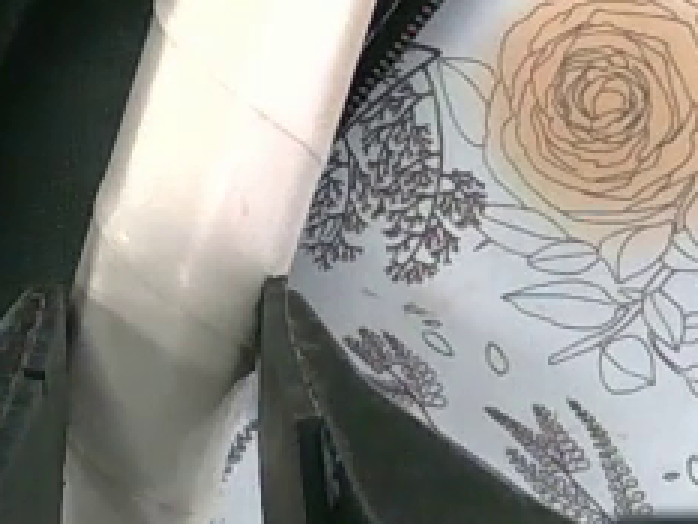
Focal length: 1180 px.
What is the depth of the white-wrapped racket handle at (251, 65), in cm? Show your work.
True size ≈ 2.5 cm
Edges: (147, 34), (345, 94)
Size in the image = √((345 - 147)² + (94 - 34)²) = 207 px
Depth = focal length · true size / size in the image = 1180 · 2.5 / 207 = 14.3 cm
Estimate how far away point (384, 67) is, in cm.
20.1
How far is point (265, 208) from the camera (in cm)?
14.4
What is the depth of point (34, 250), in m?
0.168
